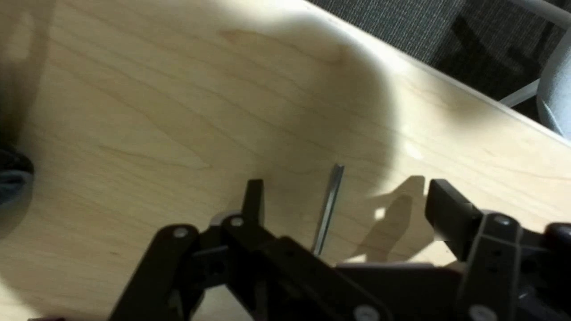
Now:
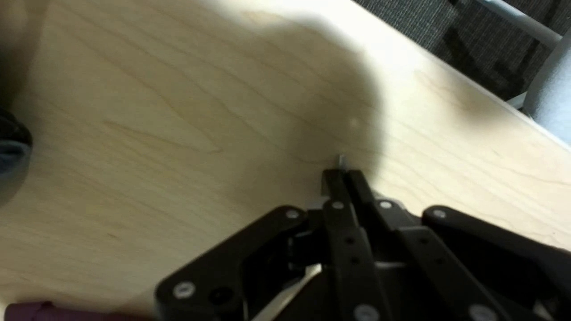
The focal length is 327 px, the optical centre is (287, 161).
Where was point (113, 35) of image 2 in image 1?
[98, 64]
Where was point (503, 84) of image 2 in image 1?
[518, 69]
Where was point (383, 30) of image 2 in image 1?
[360, 38]
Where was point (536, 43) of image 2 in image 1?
[550, 25]
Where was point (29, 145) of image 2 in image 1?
[31, 173]
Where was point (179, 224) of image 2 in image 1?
hidden
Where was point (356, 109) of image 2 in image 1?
[340, 118]
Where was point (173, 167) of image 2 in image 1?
[166, 185]
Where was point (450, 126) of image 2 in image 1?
[437, 128]
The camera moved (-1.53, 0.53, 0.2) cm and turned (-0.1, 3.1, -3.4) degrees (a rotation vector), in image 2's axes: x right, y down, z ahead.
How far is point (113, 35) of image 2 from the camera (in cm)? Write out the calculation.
Match in image 1: (98, 64)
Lens distortion: small
With the camera's turn undone = (98, 64) rotated by (0.1, -3.1, 3.4) degrees = (80, 48)
Parallax in x = 80 - 113 = -33 px
Pixels from centre = 80 - 287 = -207 px
Depth = (focal length * move right - pixels from centre * move ahead) / parallax = (327 * (-1.53) - (-207) * 0.2) / (-33) = (-500.31 - (-41.4)) / (-33) = -458.91 / (-33) = 13.9 cm
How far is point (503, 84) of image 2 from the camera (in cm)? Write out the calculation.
Match in image 1: (518, 69)
Lens distortion: small
With the camera's turn undone = (518, 69) rotated by (0.1, -3.1, 3.4) degrees = (497, 85)
Parallax in x = 497 - 503 = -6 px, too small to triangulate
Estimated depth: about 94.7 cm
